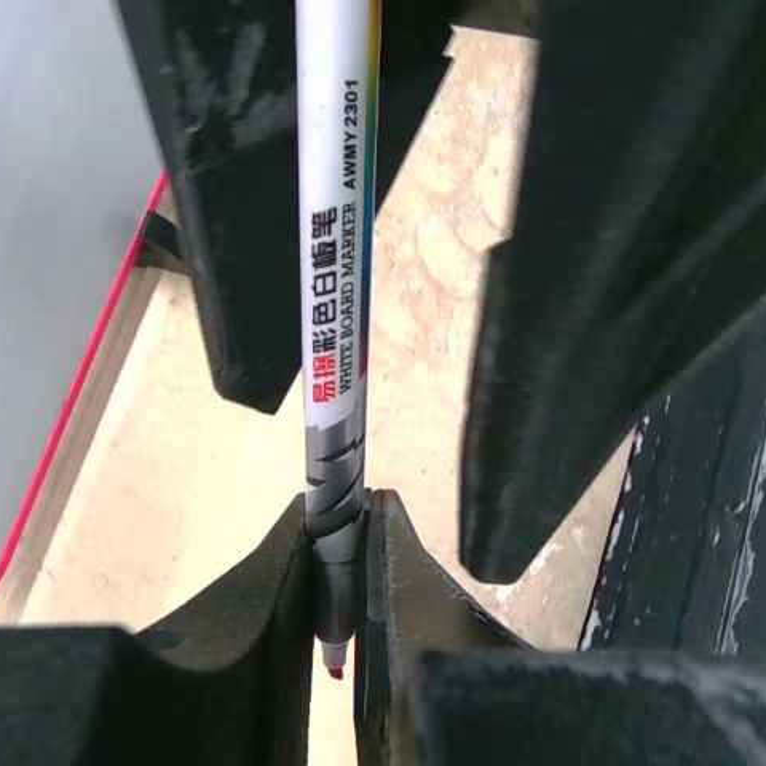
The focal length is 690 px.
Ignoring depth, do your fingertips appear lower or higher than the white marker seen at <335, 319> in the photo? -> lower
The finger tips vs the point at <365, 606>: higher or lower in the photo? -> higher
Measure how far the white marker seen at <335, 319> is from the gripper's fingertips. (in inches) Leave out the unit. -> 2.4
